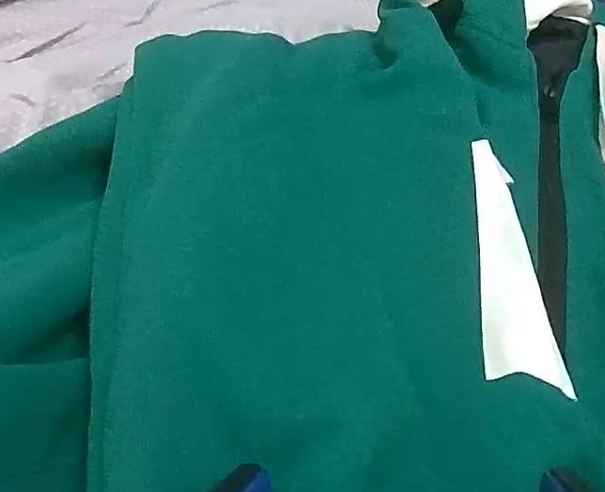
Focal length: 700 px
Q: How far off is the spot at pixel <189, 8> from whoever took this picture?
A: Around 516 mm.
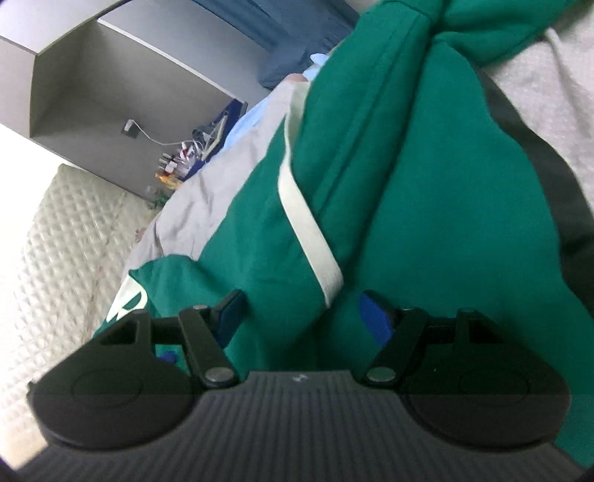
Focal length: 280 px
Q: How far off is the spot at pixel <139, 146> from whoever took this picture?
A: Around 1174 mm.
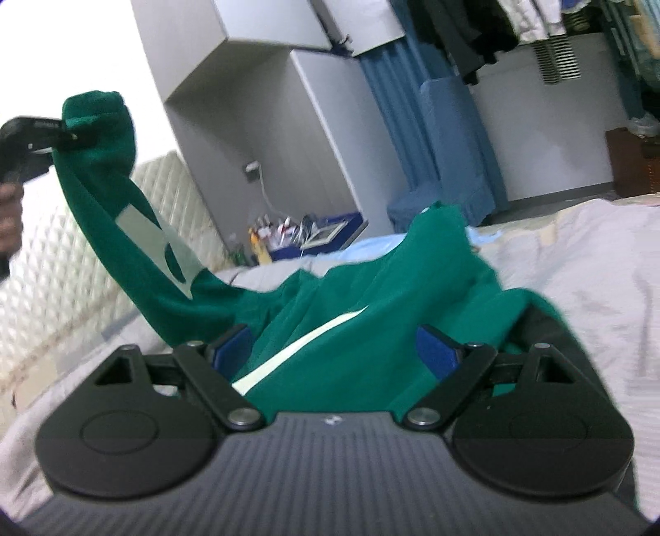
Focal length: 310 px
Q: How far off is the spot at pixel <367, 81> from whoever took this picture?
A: Around 1769 mm.
